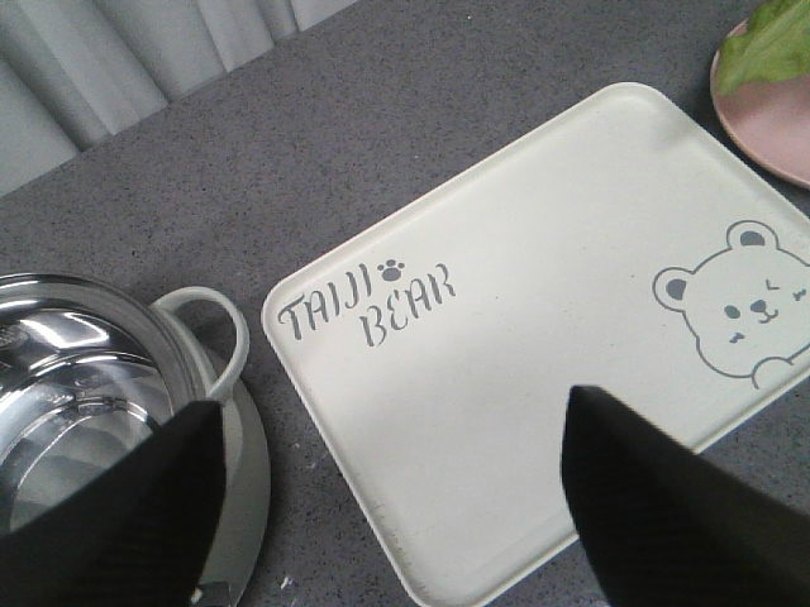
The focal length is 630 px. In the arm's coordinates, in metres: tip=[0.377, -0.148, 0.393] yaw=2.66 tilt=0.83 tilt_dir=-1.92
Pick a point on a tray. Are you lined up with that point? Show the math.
Tray: at (611, 253)
Spot straight below the gripper: (448, 529)
Offset right in the image ≈ 0.129 m
Offset up in the image ≈ 0.193 m
Image right, in the arm's axes = (cos(yaw), sin(yaw)) = (cos(2.66), sin(2.66)) = (-0.886, 0.463)
Image up, in the arm's axes = (-sin(yaw), cos(yaw)) = (-0.463, -0.886)
Move = offset right * image right + offset up * image up = 0.129 * (-0.886, 0.463) + 0.193 * (-0.463, -0.886) = (-0.204, -0.111) m
New position = tip + move = (0.377, -0.148) + (-0.204, -0.111) = (0.173, -0.259) m
Distance to move = sqrt((-0.204)^2 + (-0.111)^2) = 0.232 m
Lined up (within 0.02 m)? 0.232 >= 0.02, so no
